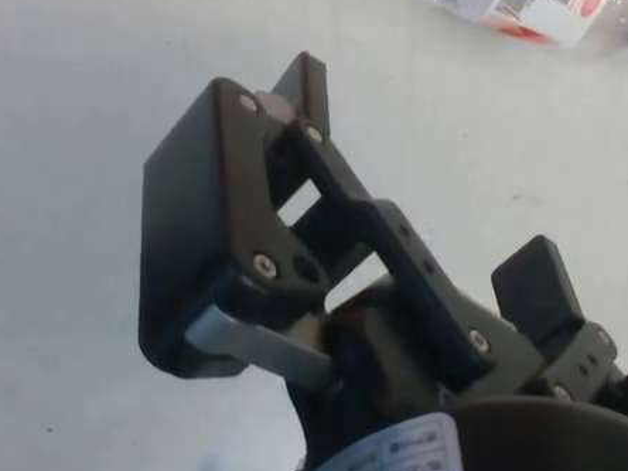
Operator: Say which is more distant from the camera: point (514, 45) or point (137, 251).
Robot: Point (137, 251).
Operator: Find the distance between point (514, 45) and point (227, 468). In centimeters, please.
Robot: Approximately 40.6 cm.
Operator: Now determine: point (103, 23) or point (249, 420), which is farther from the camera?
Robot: Point (249, 420).
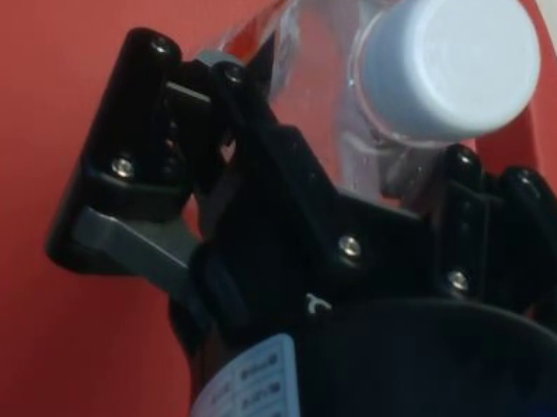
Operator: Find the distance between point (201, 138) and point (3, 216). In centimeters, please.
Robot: Approximately 21.6 cm.
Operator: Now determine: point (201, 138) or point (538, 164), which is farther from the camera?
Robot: Point (538, 164).
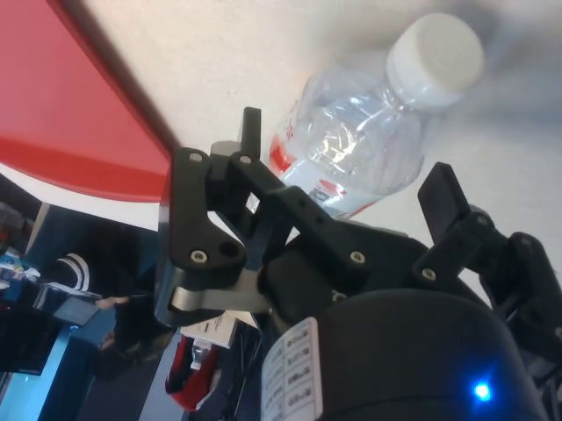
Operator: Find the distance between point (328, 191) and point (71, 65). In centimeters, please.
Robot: Approximately 20.4 cm.
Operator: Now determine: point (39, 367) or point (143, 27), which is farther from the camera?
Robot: Point (39, 367).
